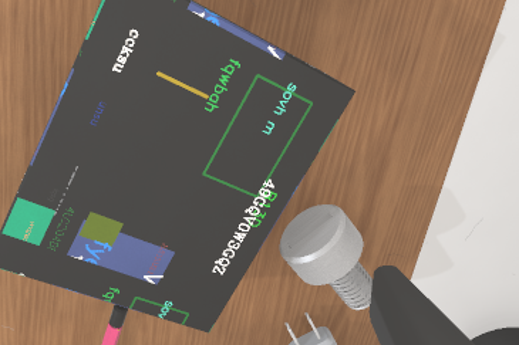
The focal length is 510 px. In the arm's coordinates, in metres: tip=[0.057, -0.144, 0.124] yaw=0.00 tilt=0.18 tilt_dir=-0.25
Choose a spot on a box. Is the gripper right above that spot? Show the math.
Box: pixel (165, 156)
Spot straight below the gripper: (157, 169)
Gap right in the picture: about 0.004 m
Gap up in the picture: about 0.005 m
Picture right, in the arm's axes = (cos(yaw), sin(yaw)) = (cos(0.00), sin(0.00)) = (1.000, 0.000)
Picture up, in the arm's axes = (-sin(yaw), cos(yaw)) = (0.000, 1.000)
Move = gap right * picture right + gap up * picture up = 0.004 * (1.000, 0.000) + 0.005 * (0.000, 1.000) = (0.004, 0.005) m
New position = tip + move = (0.057, -0.144) + (0.004, 0.005) = (0.061, -0.139) m
Length of the move = sqrt(0.004^2 + 0.005^2) = 0.006 m
Lined up (within 0.02 m)? 0.006 < 0.02, so yes
